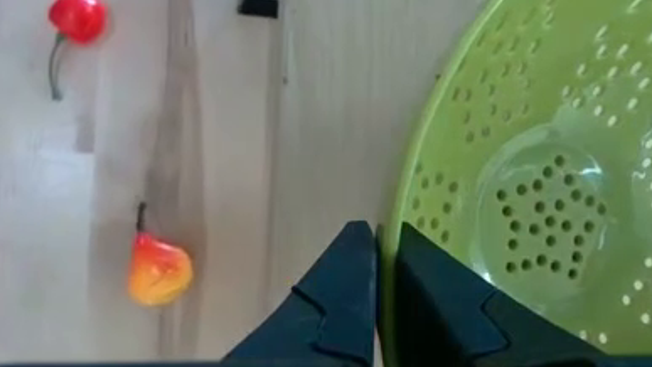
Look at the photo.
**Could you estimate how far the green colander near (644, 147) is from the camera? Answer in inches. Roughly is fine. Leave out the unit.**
6

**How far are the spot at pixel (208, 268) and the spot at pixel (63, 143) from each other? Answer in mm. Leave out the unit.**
98

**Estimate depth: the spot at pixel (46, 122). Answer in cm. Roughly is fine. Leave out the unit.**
28

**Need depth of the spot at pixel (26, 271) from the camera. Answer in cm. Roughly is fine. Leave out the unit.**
28

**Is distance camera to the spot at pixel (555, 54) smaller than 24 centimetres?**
yes

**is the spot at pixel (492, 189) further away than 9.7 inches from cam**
no

